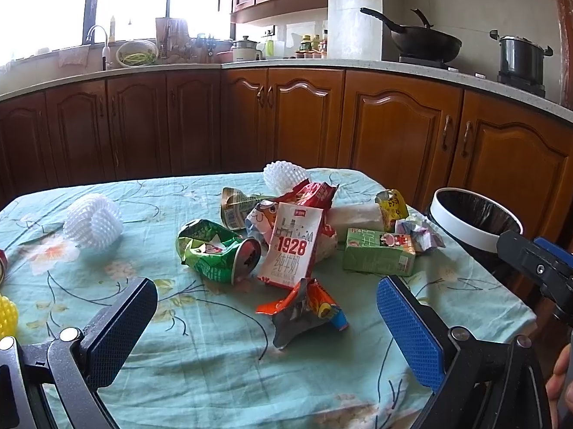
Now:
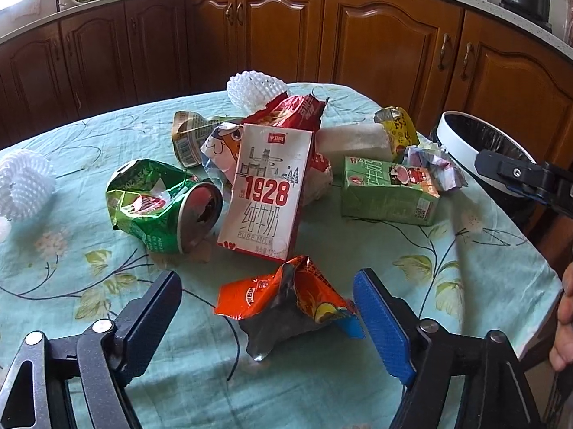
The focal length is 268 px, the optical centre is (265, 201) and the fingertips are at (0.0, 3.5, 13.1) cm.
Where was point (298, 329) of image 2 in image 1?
[307, 327]
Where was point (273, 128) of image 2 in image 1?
[297, 206]
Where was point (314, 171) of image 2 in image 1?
[324, 236]
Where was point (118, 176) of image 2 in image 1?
[187, 229]
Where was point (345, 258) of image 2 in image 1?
[342, 295]
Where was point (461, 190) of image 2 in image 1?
[439, 250]
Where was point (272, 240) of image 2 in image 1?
[293, 277]
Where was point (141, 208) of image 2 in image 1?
[206, 251]
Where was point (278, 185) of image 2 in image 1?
[299, 243]
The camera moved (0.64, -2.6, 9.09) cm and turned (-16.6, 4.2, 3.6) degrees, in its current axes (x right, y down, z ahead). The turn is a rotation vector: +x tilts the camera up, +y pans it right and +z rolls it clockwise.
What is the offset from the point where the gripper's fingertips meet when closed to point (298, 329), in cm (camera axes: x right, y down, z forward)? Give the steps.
Same point in image 1: (307, 327)
Lens distortion: large, but it has little effect on this depth
Corrected for the turn = (307, 327) rotated by (16.6, -4.2, -3.6) degrees = (289, 239)
Disparity in y = 239 - 329 = -90 px
Pixels from centre = 239 - 201 = 38 px
Depth = (focal length * move down - pixels from centre * move ahead) / disparity = (268 * (-2.6) - 38 * 9.09) / (-90) = (-696.8 - 345.42) / (-90) = -1042.22 / (-90) = 11.6 cm
Right of the camera ~ 1.6 cm
Down from the camera ~ 6.1 cm
Offset = (right, down, depth) - fingertips = (1.6, 6.1, 11.6) - (0.0, 3.5, 13.1) = (1.6, 2.6, -1.5) cm
Between the fingers? no
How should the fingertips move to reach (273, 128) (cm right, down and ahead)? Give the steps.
Same point in image 1: (297, 206)
Lens distortion: small
Corrected for the turn = (297, 206) rotated by (16.6, -4.2, -3.6) degrees = (276, 125)
Disparity in x = 276 - 273 = 3 px, too small to triangulate
Estimated depth ~ 16.6 cm
Right of the camera ~ 0.5 cm
Down from the camera ~ -4.7 cm
Offset = (right, down, depth) - fingertips = (0.5, -4.7, 16.6) - (0.0, 3.5, 13.1) = (0.5, -8.2, 3.5) cm
Between the fingers? no
